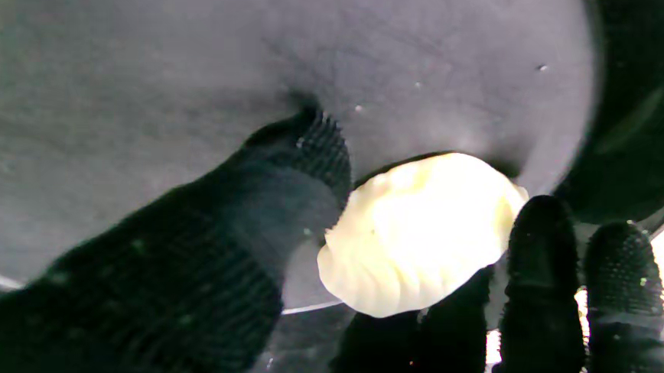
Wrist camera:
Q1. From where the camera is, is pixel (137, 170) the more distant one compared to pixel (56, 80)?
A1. yes

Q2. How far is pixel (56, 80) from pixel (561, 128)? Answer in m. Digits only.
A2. 0.122

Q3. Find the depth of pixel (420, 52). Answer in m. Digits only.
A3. 0.091

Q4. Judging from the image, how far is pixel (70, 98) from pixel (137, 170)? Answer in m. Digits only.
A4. 0.023

